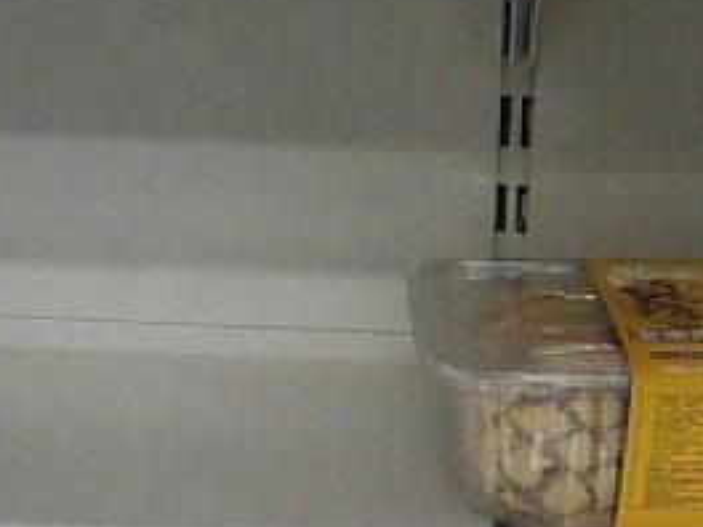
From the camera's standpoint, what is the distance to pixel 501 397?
53.7 centimetres

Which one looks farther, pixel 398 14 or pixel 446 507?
pixel 398 14

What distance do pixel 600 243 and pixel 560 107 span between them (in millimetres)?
81

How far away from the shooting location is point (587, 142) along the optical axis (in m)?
0.716

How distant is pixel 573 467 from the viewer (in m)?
0.549

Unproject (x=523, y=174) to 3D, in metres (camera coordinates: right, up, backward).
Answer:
(0.095, 0.050, -0.728)

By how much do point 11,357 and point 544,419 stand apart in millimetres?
363

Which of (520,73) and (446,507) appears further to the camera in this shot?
(520,73)

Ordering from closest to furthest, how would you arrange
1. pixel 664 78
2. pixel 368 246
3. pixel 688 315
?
pixel 688 315
pixel 664 78
pixel 368 246

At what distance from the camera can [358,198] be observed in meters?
0.744

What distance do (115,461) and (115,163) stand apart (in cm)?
18.3

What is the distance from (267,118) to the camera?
2.410 feet

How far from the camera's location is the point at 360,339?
0.765m

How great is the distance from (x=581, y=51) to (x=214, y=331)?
0.864ft

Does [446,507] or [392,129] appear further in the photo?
[392,129]

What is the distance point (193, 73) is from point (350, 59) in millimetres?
85

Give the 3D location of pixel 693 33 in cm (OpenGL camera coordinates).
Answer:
(18.0, 12.2, -68.9)

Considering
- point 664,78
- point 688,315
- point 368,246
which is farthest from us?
point 368,246

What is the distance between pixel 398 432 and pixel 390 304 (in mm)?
107

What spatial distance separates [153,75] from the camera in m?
0.734

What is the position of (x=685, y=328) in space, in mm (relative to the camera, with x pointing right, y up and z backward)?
(142, -27, -550)

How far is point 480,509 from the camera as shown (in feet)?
1.942

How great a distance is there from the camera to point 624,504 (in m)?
0.546
